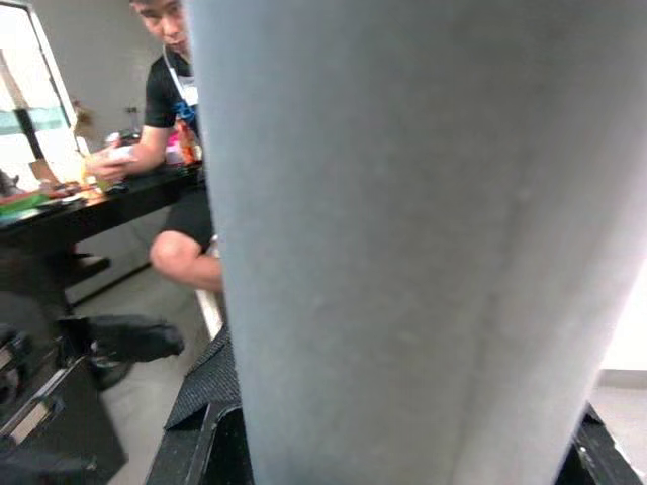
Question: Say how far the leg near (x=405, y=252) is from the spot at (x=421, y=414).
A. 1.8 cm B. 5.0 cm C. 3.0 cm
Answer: C. 3.0 cm

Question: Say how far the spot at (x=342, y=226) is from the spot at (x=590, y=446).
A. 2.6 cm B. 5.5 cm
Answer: B. 5.5 cm

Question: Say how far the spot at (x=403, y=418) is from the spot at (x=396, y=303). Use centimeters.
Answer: 2.2 cm.

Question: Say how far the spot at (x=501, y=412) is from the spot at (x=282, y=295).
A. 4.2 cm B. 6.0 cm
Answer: A. 4.2 cm

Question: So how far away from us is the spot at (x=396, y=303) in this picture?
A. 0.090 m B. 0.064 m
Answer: B. 0.064 m

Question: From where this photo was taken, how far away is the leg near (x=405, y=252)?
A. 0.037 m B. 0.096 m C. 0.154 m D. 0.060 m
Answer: D. 0.060 m

